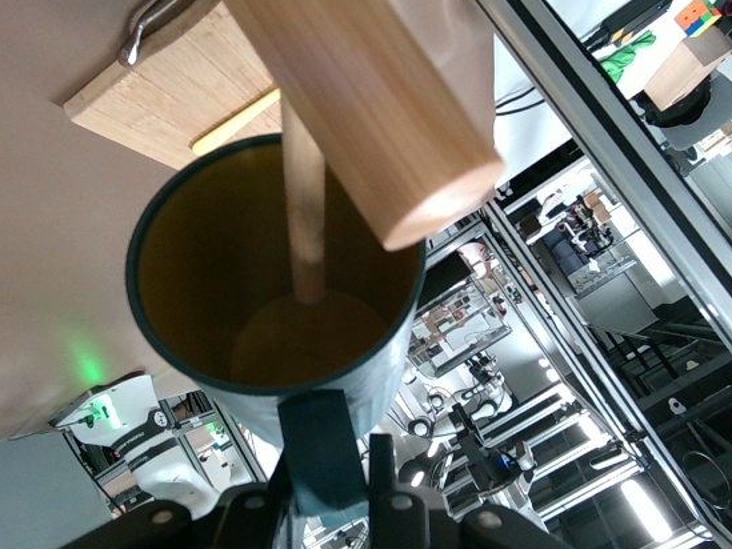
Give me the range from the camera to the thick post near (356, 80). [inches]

around 3.1 inches

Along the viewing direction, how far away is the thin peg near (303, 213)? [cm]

around 13.5 centimeters

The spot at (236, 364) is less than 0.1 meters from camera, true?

no

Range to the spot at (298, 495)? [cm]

around 12.3 centimeters

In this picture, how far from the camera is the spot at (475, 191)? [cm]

around 8.5 centimeters

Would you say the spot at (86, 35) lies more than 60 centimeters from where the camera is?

no

